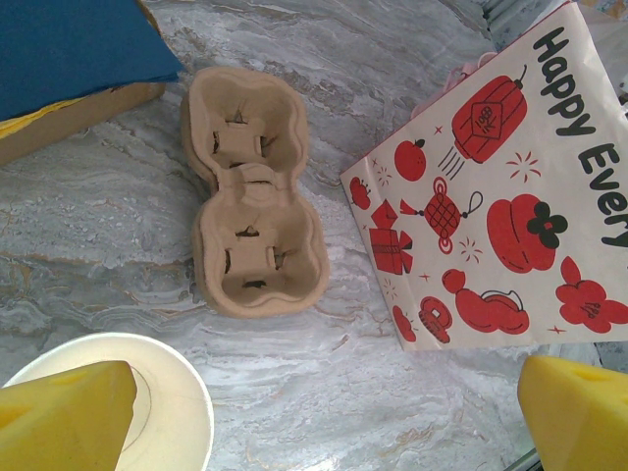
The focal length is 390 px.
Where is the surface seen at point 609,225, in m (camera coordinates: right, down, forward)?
(0.175, -0.007, 0.229)

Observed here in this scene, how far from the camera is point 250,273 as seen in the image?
1.107ft

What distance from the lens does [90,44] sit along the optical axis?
274 mm

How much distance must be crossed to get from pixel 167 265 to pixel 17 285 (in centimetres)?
10.2

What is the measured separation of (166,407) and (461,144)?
0.906 feet

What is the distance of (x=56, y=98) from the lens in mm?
249

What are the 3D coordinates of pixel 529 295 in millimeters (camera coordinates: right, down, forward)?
(158, 45, 287)

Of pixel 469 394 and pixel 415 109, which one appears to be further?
pixel 415 109

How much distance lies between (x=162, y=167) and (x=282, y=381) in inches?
8.67

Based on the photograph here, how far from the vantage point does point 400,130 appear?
1.133 feet

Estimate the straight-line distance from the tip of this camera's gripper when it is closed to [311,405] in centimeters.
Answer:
28.8

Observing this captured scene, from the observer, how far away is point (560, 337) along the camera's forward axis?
0.277 meters

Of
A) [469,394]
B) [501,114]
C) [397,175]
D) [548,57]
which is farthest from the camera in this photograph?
[469,394]

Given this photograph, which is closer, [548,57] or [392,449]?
[548,57]

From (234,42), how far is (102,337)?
360mm

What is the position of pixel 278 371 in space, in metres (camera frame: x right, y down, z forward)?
(-0.037, 0.122, 0.347)

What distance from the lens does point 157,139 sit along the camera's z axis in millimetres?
348

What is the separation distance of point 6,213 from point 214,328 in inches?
6.94

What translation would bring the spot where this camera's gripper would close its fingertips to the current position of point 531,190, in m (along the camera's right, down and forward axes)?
(0.144, -0.066, 0.169)

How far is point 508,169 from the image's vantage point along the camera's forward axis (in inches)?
10.69

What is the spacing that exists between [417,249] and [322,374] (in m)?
0.150

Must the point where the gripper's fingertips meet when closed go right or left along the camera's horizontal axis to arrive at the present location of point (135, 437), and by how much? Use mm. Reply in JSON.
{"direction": "left", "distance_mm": 119}

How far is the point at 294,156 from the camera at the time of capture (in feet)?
1.144

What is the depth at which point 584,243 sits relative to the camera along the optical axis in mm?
243

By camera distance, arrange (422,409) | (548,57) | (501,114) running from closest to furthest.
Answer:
(548,57) < (501,114) < (422,409)

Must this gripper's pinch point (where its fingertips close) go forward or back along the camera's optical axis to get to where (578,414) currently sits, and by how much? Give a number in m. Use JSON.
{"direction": "back", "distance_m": 0.020}
